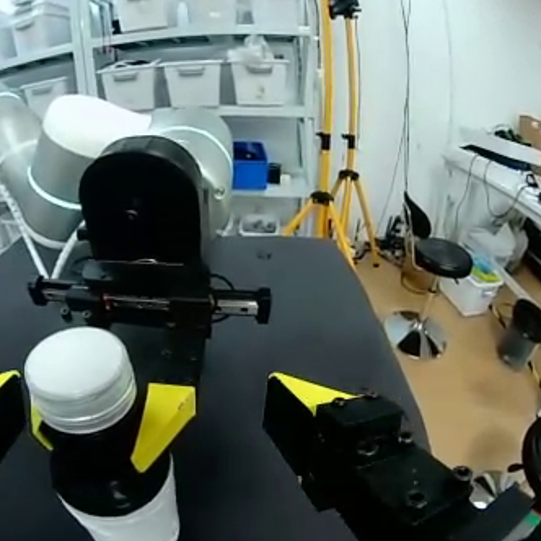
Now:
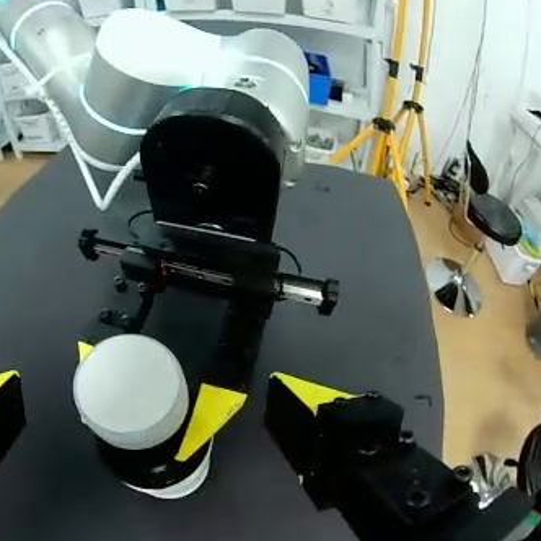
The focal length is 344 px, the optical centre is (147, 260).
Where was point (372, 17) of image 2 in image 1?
[302, 95]
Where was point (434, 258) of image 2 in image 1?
[390, 313]
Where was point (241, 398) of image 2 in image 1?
[190, 393]
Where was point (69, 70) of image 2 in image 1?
[18, 154]
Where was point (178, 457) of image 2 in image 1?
[134, 461]
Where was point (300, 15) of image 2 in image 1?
[234, 104]
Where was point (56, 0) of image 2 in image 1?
[9, 92]
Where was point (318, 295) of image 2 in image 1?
[253, 304]
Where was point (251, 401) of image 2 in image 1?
[216, 451]
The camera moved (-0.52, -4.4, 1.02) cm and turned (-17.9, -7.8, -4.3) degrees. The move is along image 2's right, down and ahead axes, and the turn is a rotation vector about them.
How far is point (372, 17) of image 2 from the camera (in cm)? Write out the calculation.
Match in image 1: (302, 95)
Lens distortion: too large to triangulate
Depth ≈ 111.0 cm
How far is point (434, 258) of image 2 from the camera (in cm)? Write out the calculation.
Match in image 1: (390, 313)
Lens distortion: too large to triangulate
Depth ≈ 132.5 cm
